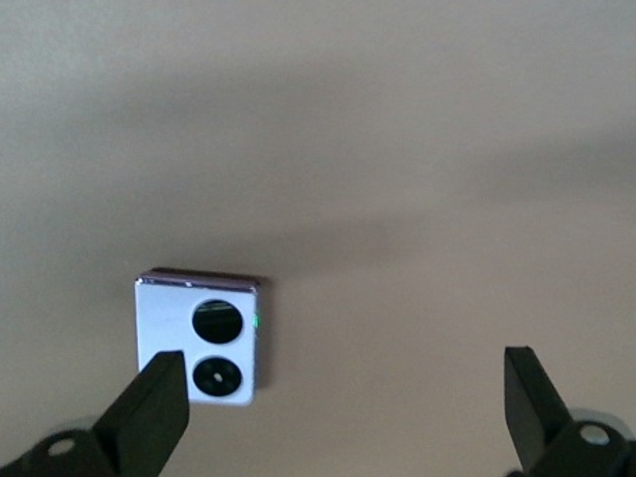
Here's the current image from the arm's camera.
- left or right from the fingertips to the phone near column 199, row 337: Left.
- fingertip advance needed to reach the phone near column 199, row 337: 0.154 meters.
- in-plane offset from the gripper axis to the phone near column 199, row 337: Left by 0.098 meters; down by 0.064 meters.
